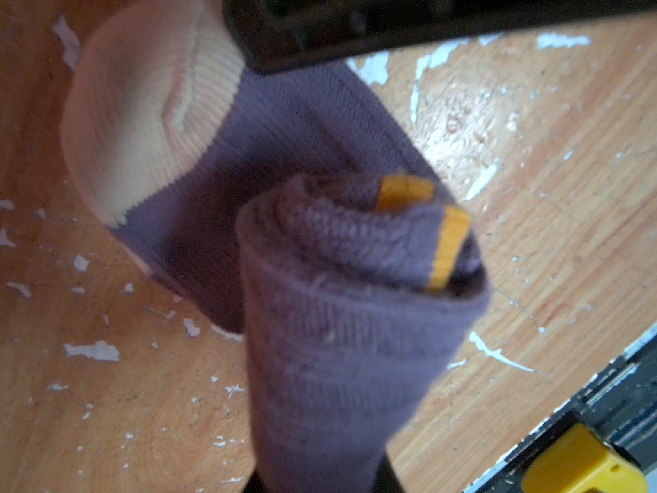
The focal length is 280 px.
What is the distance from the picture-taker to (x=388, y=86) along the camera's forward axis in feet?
0.29

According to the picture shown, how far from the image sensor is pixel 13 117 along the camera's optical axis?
0.08m

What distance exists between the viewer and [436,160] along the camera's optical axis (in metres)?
0.10

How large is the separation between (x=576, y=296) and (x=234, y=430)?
0.18m

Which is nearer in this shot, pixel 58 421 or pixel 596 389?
pixel 58 421

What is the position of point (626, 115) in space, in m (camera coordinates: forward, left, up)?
(0.105, -0.111, 0.046)

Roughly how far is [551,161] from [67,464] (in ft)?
0.81

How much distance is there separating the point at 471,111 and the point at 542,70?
0.086ft

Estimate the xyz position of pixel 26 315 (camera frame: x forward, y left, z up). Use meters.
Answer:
(0.100, 0.112, -0.024)

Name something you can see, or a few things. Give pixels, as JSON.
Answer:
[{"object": "purple sock", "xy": [345, 325]}]

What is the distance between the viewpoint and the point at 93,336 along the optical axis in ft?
0.35

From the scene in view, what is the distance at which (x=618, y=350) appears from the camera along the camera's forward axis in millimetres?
157

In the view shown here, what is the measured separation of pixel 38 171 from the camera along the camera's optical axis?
0.08m

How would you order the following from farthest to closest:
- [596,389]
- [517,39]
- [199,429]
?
[596,389] → [199,429] → [517,39]

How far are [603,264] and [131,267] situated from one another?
0.659ft

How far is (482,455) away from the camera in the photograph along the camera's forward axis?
0.09 meters

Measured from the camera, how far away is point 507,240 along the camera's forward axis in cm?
11.9

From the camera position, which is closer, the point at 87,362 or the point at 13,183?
the point at 13,183
